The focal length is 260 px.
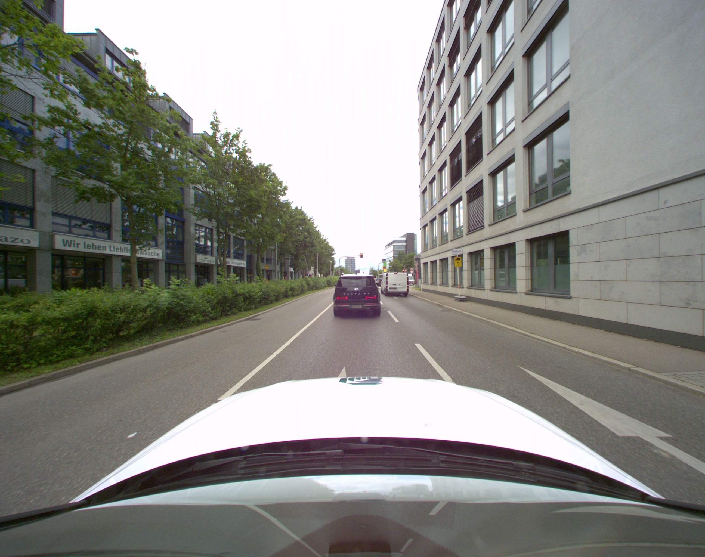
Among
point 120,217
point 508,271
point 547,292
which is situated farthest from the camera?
point 120,217

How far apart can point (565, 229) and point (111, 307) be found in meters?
12.2

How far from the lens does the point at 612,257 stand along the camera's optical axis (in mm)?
6608

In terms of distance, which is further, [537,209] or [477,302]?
[477,302]

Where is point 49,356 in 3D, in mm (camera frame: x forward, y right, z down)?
(4888, -5708, 1452)

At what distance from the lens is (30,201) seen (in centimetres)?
1215

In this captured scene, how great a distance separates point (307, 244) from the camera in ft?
144

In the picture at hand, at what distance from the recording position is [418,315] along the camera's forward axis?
34.9ft

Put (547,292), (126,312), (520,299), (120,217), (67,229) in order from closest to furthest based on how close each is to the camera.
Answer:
(126,312)
(547,292)
(520,299)
(67,229)
(120,217)

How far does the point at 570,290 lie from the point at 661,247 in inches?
102

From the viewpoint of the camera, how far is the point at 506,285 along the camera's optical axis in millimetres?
11812

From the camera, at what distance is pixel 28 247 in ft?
39.2

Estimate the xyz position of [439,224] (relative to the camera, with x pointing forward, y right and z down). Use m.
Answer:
(20.87, 6.48, -4.13)

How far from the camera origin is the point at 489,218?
12.8m

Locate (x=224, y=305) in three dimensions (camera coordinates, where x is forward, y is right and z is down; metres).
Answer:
(10.37, -5.24, 1.09)

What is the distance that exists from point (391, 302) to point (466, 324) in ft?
27.3

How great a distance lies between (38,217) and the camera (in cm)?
1249

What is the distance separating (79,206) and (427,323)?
753 inches

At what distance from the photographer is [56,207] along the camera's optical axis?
1327 centimetres

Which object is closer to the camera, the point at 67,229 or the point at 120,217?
the point at 67,229

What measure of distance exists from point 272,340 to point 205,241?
2576cm

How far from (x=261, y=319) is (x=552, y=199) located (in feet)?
37.2
